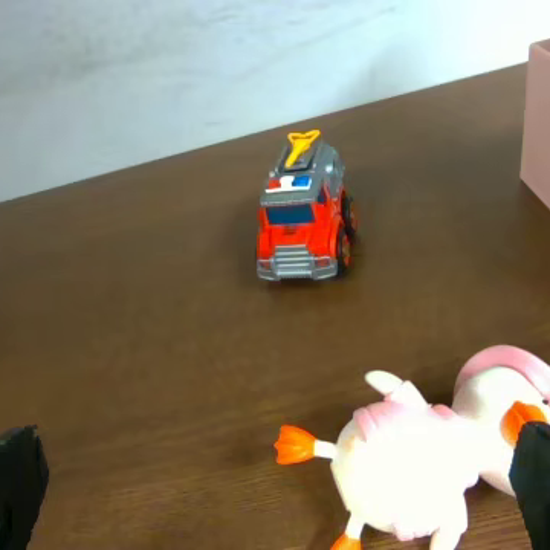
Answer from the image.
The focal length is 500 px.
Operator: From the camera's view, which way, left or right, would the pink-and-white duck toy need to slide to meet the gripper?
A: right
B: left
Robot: B
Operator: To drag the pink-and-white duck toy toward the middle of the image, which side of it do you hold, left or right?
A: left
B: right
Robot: A
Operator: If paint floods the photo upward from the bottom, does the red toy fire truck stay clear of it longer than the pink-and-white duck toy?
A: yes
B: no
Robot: A
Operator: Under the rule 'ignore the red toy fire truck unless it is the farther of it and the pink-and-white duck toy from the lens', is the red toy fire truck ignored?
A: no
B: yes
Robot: A
